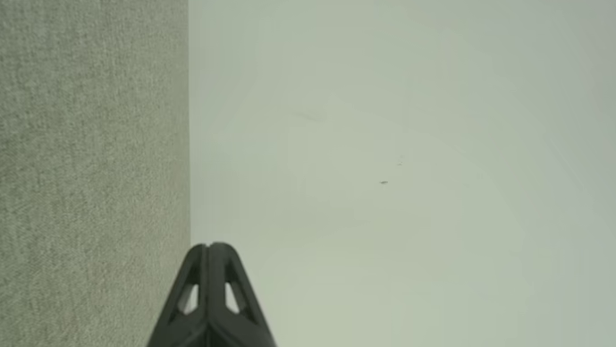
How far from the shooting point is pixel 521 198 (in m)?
0.42

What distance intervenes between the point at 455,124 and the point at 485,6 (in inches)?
3.70

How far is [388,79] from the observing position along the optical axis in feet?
1.37

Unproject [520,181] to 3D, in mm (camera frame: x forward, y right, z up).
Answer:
(418, 176, -10)

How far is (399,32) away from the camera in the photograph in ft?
1.36

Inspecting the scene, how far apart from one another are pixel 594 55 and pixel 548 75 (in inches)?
1.60

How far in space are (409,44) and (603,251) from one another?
0.25 m

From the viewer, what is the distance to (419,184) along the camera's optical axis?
1.395ft

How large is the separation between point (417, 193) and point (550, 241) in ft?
0.39

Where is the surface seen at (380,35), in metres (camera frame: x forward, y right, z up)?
(0.416, 0.058, 0.116)

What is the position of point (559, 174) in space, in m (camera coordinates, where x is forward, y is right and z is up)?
(0.419, 0.206, -0.004)

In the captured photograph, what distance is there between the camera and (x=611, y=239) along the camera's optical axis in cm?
44.2

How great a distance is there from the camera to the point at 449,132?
0.42 metres

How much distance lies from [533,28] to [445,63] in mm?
68

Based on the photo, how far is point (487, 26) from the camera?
16.21 inches

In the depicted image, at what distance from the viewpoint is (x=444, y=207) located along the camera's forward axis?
0.42 m

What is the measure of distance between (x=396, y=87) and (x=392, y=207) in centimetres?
10.6

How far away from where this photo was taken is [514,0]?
40.8 cm
